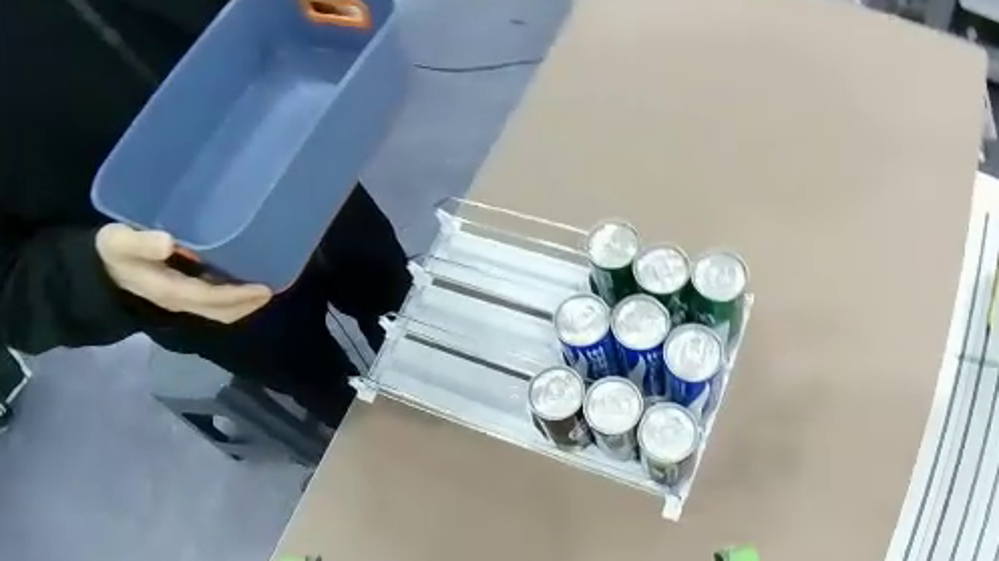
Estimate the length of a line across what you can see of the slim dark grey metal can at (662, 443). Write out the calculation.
True span ~ 5.2 cm
Opposite edges: (638, 438), (697, 451)
Span in the image = sqrt((697 - 638)**2 + (451 - 438)**2) = 60 px
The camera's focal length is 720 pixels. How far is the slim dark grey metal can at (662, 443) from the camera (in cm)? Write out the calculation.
Distance from the camera = focal length * true span / span in the image = 720 * 5.2 / 60 = 62.4 cm
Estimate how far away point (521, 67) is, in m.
2.162
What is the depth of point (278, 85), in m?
0.659
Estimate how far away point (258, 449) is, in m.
1.798
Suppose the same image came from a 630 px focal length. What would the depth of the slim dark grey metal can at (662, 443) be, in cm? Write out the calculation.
Distance from the camera = focal length * true span / span in the image = 630 * 5.2 / 60 = 54.6 cm
